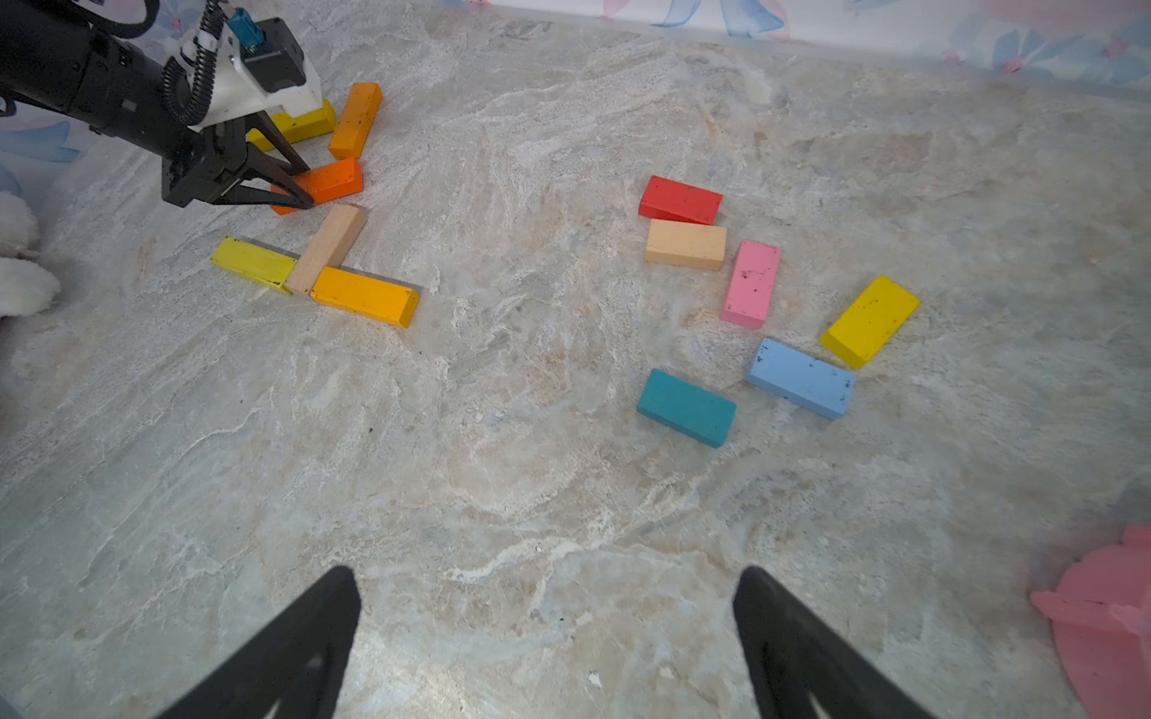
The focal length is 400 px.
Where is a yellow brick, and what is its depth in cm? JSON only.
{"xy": [885, 305], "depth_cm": 28.2}
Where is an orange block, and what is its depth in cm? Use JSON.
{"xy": [365, 96], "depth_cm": 42.5}
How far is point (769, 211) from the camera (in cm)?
33.6
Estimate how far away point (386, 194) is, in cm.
39.3
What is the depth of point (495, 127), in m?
0.406
